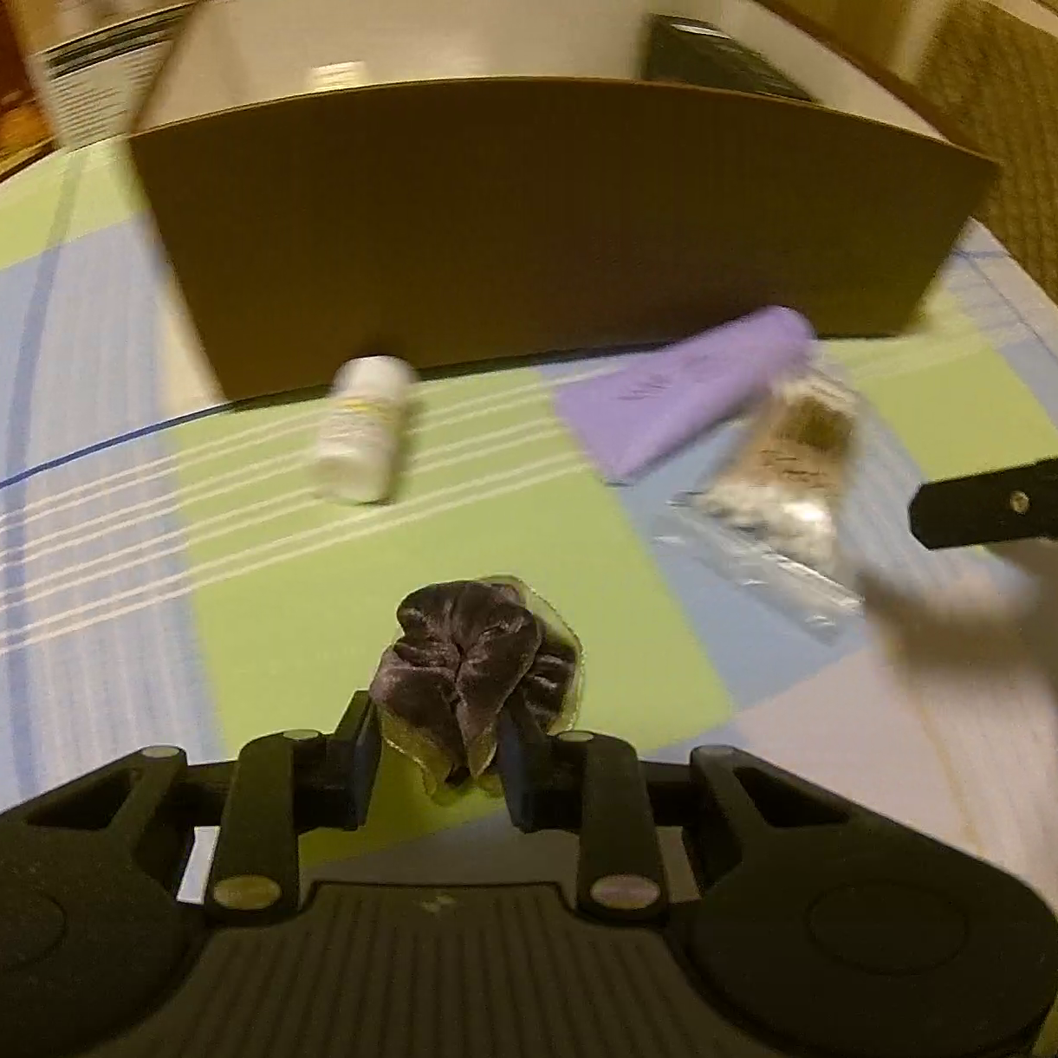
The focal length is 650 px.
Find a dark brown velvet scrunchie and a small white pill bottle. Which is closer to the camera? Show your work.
Dark brown velvet scrunchie: pixel (471, 647), depth ≈ 14.8 cm
Small white pill bottle: pixel (365, 408), depth ≈ 20.6 cm
Compare the depths: 14.8 < 20.6
Closer: dark brown velvet scrunchie
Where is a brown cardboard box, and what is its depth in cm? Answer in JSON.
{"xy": [451, 221], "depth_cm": 18.0}
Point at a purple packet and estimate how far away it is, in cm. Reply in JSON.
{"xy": [630, 416], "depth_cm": 22.8}
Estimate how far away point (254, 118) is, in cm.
13.6
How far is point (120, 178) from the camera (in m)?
0.332
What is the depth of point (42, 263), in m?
0.293
